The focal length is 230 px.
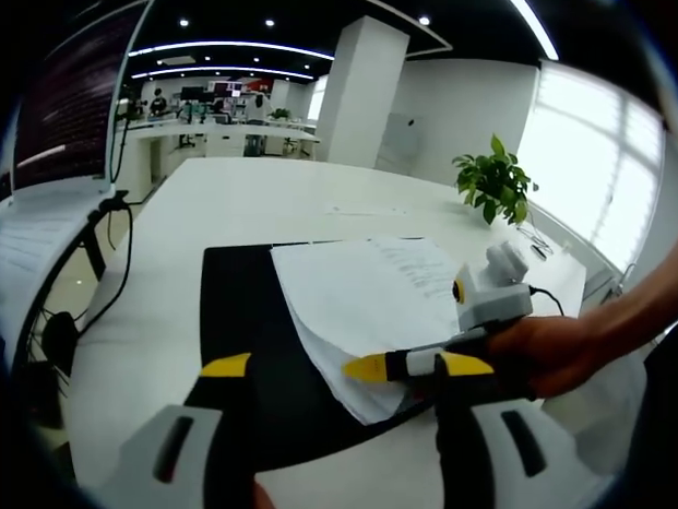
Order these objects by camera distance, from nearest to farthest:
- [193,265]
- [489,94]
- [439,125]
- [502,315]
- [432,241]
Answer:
[502,315]
[193,265]
[432,241]
[489,94]
[439,125]

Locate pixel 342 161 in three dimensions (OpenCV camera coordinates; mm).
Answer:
(39, -1237, 2881)

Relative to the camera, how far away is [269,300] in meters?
0.277

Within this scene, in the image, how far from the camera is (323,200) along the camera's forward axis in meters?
0.613

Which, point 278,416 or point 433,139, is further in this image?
point 433,139

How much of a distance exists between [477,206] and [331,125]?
7.880ft

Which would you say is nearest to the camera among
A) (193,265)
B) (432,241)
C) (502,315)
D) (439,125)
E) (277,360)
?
(502,315)

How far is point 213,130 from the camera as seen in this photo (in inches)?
72.17

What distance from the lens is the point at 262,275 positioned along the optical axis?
0.313 m

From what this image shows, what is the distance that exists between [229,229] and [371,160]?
3.057 metres

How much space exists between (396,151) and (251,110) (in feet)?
9.090

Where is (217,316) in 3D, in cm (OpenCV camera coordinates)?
(-14.2, 7.2, 23.6)

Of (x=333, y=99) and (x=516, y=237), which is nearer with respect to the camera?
(x=516, y=237)

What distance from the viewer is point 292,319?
260 millimetres

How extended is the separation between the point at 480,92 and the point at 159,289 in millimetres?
3366

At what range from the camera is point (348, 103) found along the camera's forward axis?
2.393m

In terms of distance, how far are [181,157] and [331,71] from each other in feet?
9.972

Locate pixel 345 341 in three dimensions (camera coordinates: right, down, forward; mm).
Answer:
(7, 98, 248)

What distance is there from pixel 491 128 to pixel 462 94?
2.271ft

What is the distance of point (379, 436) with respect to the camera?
160mm

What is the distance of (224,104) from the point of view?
3.310 metres

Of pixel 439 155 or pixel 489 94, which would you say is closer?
pixel 489 94

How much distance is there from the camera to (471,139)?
223.1 centimetres
